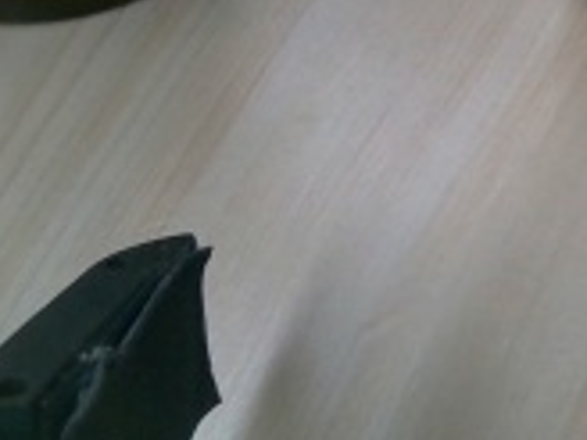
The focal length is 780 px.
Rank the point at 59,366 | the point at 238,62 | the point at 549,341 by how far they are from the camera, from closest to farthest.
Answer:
1. the point at 59,366
2. the point at 549,341
3. the point at 238,62

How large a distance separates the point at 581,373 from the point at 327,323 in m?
0.048

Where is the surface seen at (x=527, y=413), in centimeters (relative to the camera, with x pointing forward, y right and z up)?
(13.7, 4.3, -3.5)

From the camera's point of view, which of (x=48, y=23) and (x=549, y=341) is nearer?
(x=549, y=341)

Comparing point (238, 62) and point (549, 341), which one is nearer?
point (549, 341)

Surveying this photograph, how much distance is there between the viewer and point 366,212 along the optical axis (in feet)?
0.493

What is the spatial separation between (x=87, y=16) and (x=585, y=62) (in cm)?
10.2

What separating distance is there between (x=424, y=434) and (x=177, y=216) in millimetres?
61

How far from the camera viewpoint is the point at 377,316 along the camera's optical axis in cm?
14.4

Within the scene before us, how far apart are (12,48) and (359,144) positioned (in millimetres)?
71

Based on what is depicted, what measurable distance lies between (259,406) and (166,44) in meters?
0.074

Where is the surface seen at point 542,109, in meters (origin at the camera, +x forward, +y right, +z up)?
(0.154, 0.051, 0.023)

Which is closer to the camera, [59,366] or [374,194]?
[59,366]

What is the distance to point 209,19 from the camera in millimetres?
165

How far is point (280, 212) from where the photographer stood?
0.497 ft

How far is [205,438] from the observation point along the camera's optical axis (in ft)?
0.461

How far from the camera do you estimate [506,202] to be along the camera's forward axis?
0.149 m

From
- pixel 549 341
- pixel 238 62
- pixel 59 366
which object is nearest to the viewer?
pixel 59 366

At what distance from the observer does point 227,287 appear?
0.485 ft

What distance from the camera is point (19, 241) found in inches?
6.05

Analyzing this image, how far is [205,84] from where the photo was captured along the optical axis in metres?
0.160

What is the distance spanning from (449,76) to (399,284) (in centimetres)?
4.5

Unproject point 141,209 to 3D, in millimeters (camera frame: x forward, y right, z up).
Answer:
(154, -28, 2)
